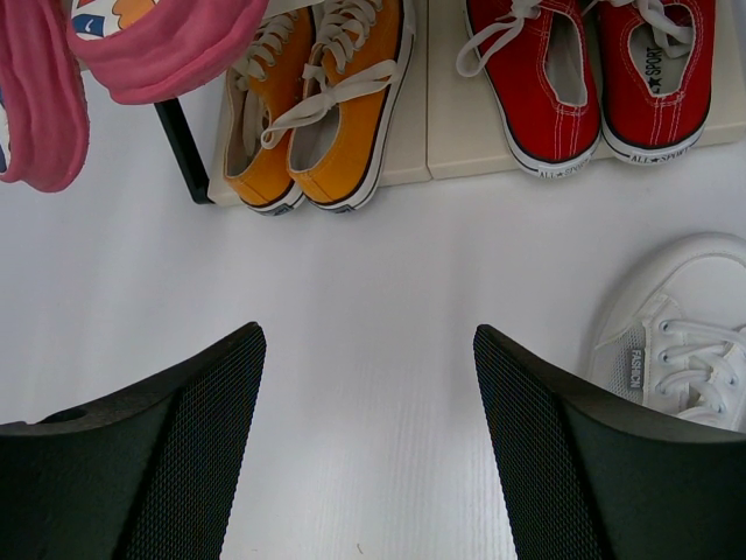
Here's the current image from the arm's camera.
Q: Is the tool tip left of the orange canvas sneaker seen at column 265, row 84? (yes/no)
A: no
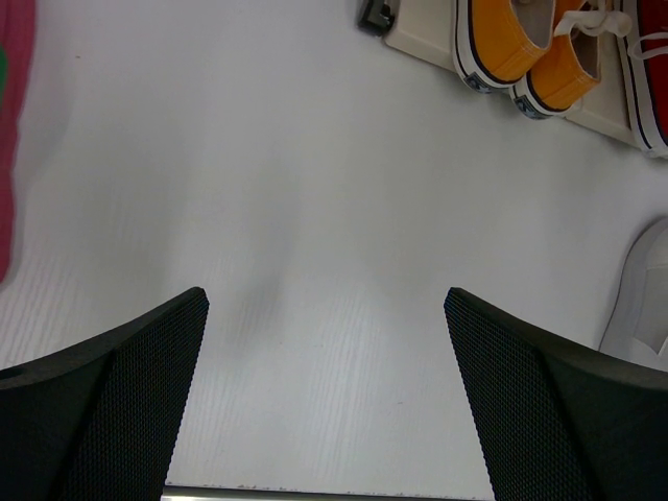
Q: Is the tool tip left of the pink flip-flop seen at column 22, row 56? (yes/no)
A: no
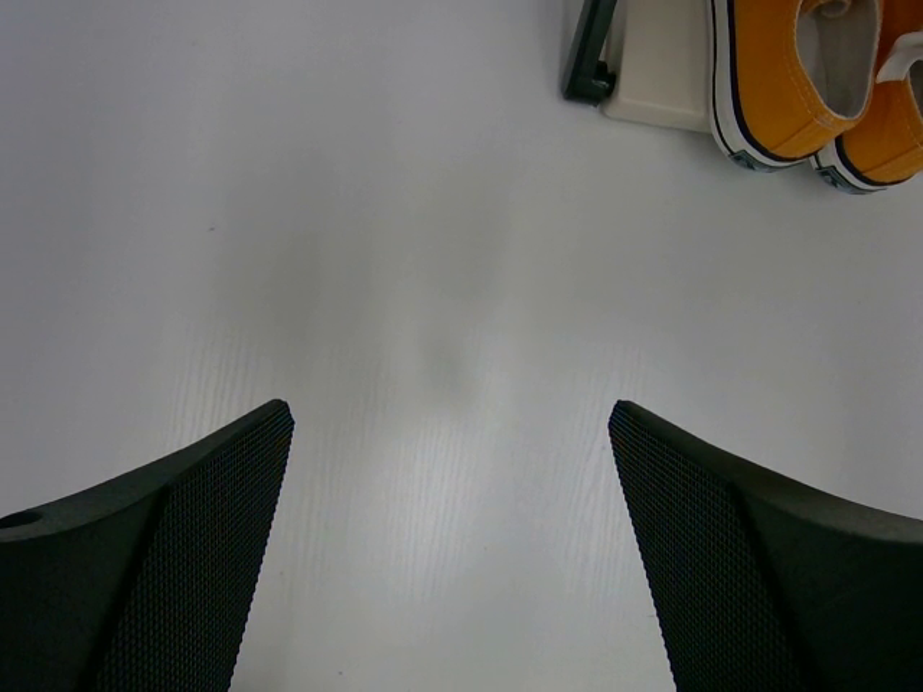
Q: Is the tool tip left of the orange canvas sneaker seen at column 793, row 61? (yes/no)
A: yes
